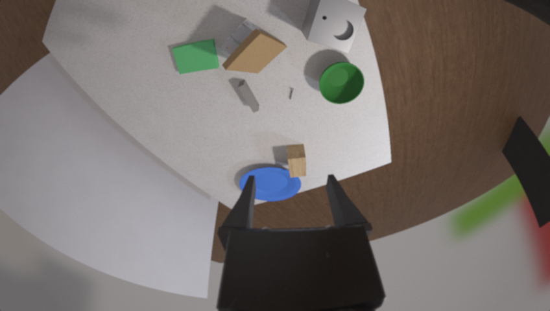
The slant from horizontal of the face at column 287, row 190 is 21°.
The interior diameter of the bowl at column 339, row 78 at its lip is 7.9 centimeters.
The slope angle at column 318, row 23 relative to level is 0°.
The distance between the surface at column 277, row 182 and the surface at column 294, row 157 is 16.2 centimeters.
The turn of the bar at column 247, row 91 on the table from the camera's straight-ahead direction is 22°.
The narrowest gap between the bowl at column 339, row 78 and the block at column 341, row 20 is 2.8 centimeters.
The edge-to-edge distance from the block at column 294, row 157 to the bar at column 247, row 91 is 13.1 centimeters.
